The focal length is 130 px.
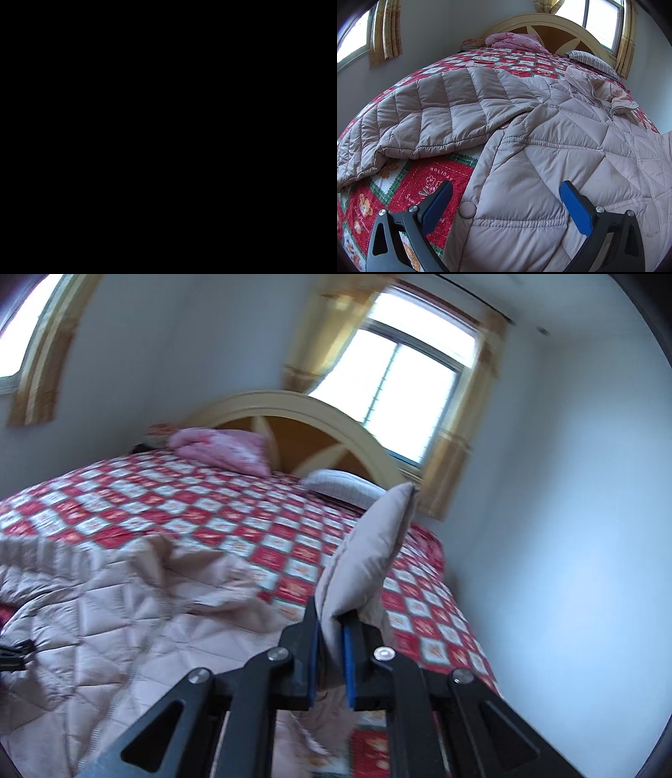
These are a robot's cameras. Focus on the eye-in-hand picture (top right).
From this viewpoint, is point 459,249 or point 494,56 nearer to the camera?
point 459,249

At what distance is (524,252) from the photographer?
64 mm

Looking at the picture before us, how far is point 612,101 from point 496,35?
1182 mm

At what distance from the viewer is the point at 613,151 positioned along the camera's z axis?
13.9 centimetres

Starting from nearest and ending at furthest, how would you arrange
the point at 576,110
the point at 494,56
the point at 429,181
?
the point at 429,181 → the point at 576,110 → the point at 494,56

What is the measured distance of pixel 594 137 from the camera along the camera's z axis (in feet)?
0.518

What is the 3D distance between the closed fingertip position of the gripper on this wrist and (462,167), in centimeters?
5.0

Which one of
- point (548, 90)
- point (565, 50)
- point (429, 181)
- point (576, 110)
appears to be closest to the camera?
point (429, 181)

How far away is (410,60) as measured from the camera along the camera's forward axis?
2.917 feet

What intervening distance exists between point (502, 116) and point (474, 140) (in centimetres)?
4.6

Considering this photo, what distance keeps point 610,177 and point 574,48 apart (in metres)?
1.710

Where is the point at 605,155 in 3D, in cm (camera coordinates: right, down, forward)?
(13.4, 1.7, 13.2)

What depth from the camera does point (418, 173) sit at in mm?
127

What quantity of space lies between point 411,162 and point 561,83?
0.354 metres

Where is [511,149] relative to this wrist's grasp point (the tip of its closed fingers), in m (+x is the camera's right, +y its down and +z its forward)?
(0.007, -0.029, 0.006)

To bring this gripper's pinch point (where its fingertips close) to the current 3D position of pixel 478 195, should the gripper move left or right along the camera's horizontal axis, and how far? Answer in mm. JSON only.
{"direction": "left", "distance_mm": 24}

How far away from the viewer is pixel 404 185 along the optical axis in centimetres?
11.2

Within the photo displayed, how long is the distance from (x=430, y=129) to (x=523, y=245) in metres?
0.166

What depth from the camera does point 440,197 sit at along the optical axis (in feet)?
0.266

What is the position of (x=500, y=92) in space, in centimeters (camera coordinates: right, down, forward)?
(-0.7, -8.2, 19.6)

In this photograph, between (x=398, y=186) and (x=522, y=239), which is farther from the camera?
(x=398, y=186)

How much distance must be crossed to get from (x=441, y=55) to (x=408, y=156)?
191.1cm

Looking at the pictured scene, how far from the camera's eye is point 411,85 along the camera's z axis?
0.163 metres

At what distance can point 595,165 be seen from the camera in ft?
0.396

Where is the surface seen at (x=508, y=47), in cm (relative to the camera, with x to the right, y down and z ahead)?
(2.8, -87.1, 94.1)

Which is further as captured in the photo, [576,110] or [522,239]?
[576,110]

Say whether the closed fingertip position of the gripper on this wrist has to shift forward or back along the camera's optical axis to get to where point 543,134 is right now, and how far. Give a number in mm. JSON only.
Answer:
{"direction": "forward", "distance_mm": 22}
